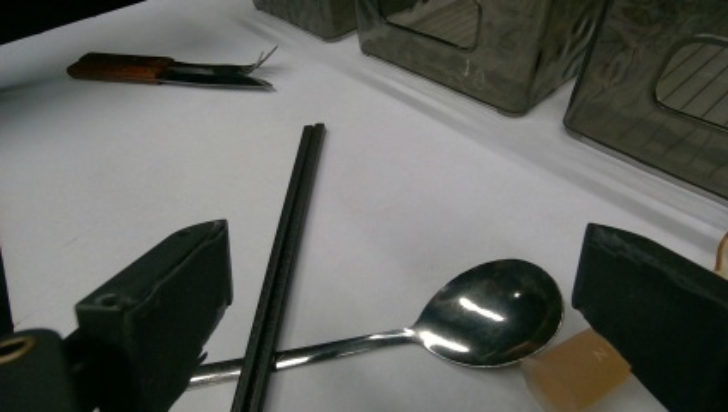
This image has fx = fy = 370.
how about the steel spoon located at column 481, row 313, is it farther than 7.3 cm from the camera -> Yes.
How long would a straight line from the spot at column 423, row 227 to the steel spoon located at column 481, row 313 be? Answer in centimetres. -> 5.6 cm.
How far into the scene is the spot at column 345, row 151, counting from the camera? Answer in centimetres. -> 21.9 cm.
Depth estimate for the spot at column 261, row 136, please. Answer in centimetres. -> 24.0 cm.
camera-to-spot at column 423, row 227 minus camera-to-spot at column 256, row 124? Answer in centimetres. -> -7.6 cm.
